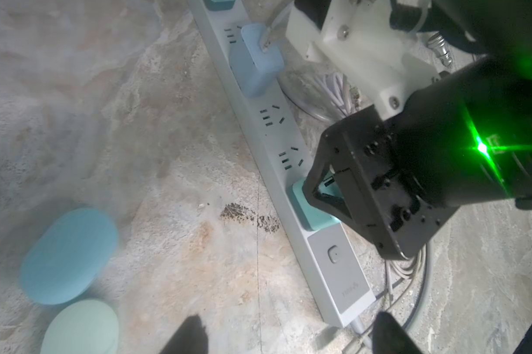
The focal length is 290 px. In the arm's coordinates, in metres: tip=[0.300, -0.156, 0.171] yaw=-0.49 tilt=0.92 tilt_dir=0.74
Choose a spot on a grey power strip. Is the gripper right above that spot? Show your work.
Grey power strip: at (335, 278)
Where the gripper would land: (206, 299)
Offset right in the picture ~ 0.104 m
Offset up in the picture ~ 0.013 m
Picture right, in the arm's axes = (cos(yaw), sin(yaw)) = (cos(-0.49), sin(-0.49)) = (0.882, -0.471)
Picture up, in the arm's axes = (-sin(yaw), cos(yaw)) = (0.471, 0.882)
Move = offset right * picture right + offset up * picture up = 0.104 * (0.882, -0.471) + 0.013 * (0.471, 0.882) = (0.098, -0.038) m
New position = tip + move = (0.300, -0.156) + (0.098, -0.038) = (0.398, -0.194) m
Distance to move = sqrt(0.098**2 + (-0.038)**2) = 0.105 m
Lined up (within 0.02 m)? 0.105 >= 0.02, so no
